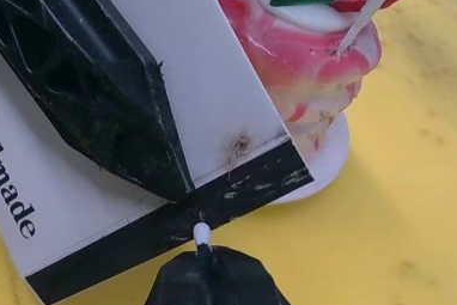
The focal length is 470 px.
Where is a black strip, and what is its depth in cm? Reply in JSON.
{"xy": [276, 172], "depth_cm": 10.6}
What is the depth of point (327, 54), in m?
0.171
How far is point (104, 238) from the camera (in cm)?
12.6
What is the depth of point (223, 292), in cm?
7.8
